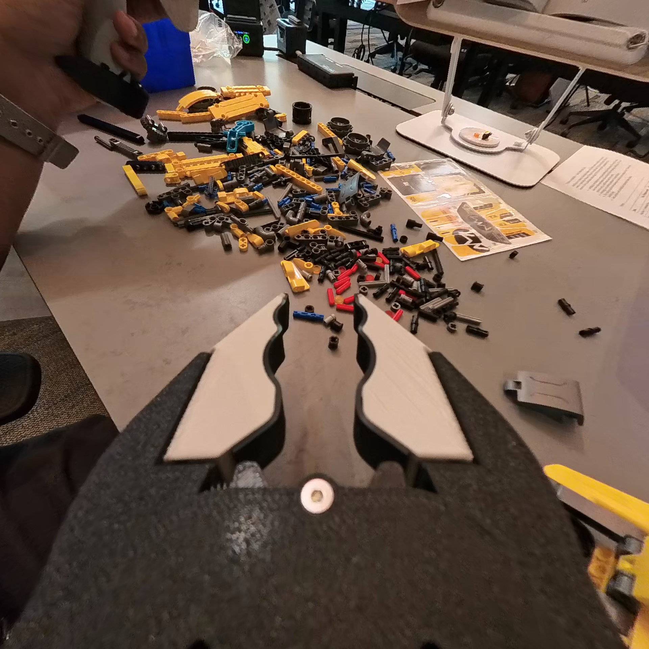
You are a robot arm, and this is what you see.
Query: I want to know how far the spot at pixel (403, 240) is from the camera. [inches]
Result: approx. 10.8 in
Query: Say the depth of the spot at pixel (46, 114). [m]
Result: approx. 0.204 m
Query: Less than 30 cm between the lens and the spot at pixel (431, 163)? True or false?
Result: false
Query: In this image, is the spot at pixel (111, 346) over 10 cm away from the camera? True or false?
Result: true
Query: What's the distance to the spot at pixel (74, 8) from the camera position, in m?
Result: approx. 0.180 m
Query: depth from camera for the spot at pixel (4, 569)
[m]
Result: approx. 0.183 m
